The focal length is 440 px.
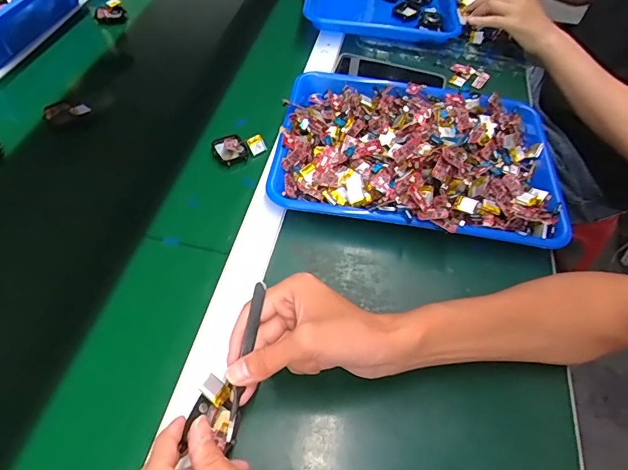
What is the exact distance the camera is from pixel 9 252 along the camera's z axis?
0.543m

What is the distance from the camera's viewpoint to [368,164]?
0.496 m

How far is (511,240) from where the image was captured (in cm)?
45.5

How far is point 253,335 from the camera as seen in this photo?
34.4 centimetres

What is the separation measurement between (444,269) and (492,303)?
0.311 feet

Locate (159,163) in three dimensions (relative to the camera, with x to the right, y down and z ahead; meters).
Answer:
(-0.458, -0.213, 1.299)

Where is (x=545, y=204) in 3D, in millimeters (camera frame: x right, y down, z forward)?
(264, -35, 499)

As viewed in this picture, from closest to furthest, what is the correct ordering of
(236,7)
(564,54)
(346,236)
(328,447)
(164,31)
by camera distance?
(328,447) → (346,236) → (564,54) → (236,7) → (164,31)

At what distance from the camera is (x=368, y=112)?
0.549m

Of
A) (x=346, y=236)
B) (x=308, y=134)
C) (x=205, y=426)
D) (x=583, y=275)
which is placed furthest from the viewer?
(x=308, y=134)

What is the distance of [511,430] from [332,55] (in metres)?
0.570

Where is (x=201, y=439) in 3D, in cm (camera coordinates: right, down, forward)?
(-7.5, 13.7, 29.1)

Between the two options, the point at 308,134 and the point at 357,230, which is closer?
the point at 357,230

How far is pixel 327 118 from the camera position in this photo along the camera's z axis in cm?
54.6

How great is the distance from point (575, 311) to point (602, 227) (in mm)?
661

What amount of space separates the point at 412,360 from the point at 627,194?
684mm

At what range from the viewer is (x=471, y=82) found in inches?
26.11

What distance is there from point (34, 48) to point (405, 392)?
2.298 feet

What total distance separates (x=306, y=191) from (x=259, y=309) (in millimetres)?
171

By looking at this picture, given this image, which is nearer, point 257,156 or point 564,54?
point 257,156

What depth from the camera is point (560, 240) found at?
0.459m

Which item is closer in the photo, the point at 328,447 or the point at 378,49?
the point at 328,447

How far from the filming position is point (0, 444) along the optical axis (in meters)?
0.725
